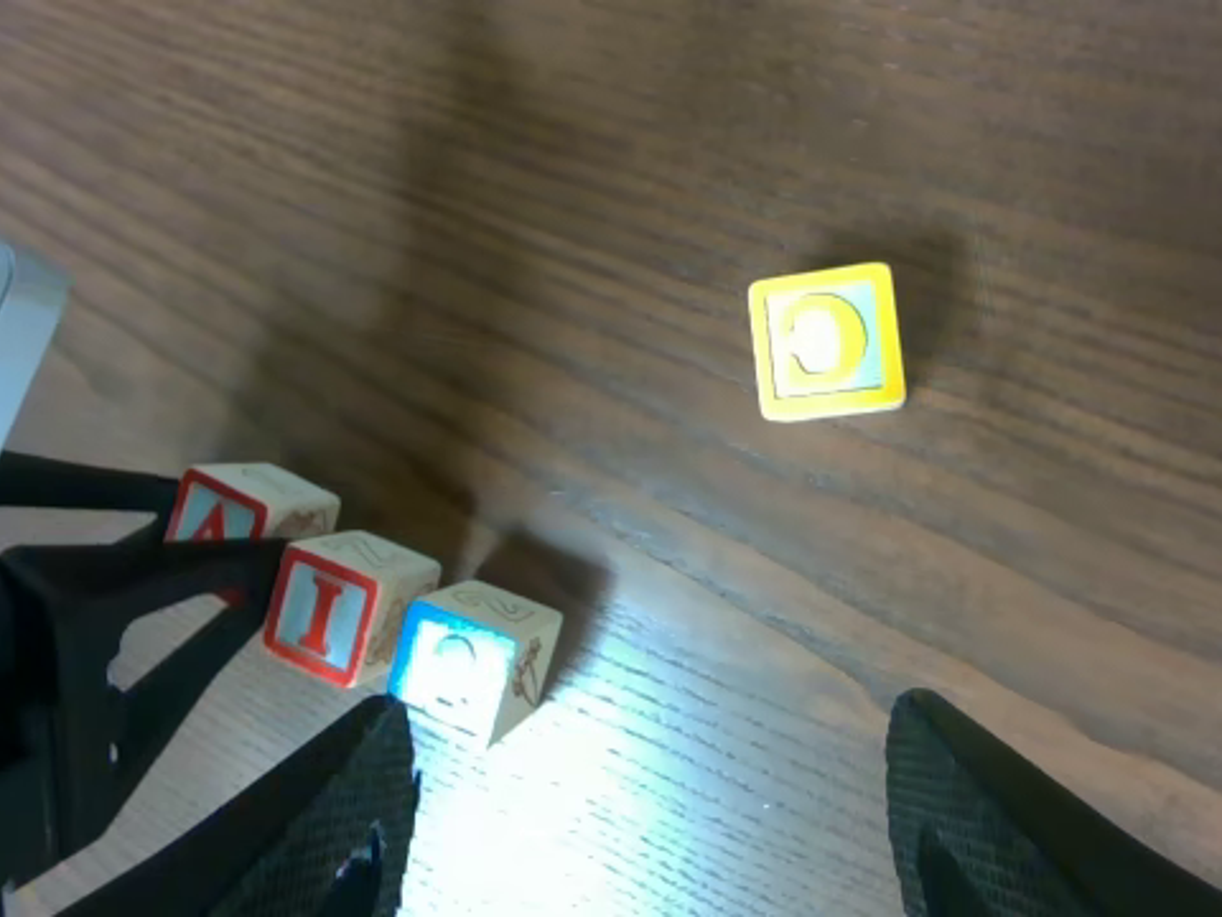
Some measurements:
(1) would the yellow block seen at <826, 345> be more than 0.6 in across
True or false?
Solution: true
